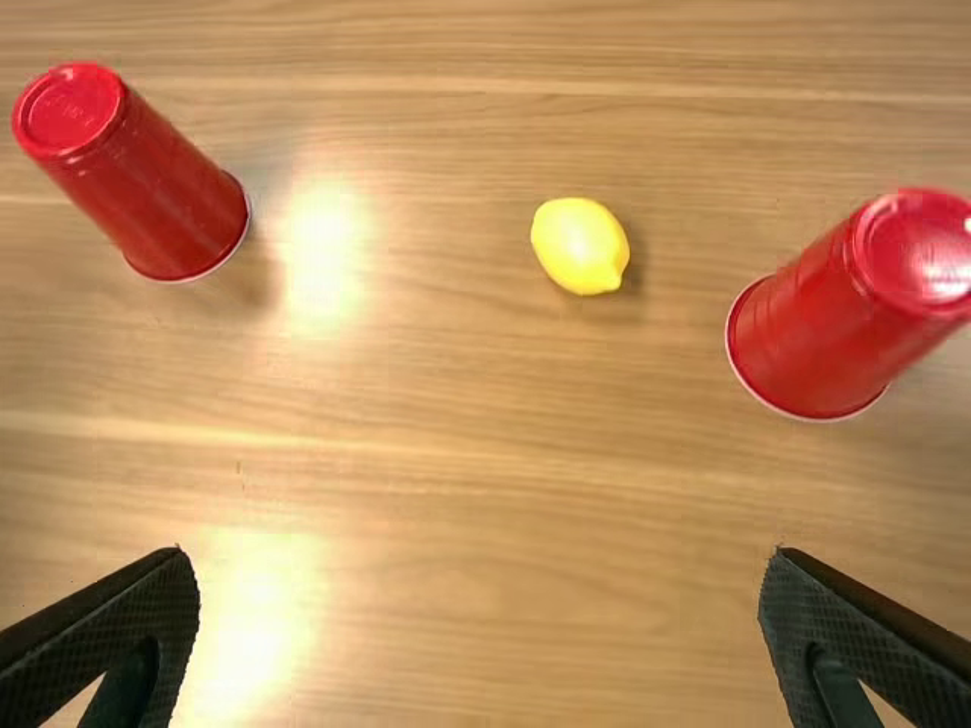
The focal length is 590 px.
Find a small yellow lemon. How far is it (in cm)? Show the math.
Location: (581, 246)
Edge pixels: (580, 197), (580, 294)
Apparent size = 294 - 197 = 97 px
Actual size: about 5.6 cm
Depth = focal length * actual size / apparent size = 590 * 5.6 / 97 = 34.1 cm
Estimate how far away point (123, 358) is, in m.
0.390
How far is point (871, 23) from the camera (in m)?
0.417
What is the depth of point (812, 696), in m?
0.081
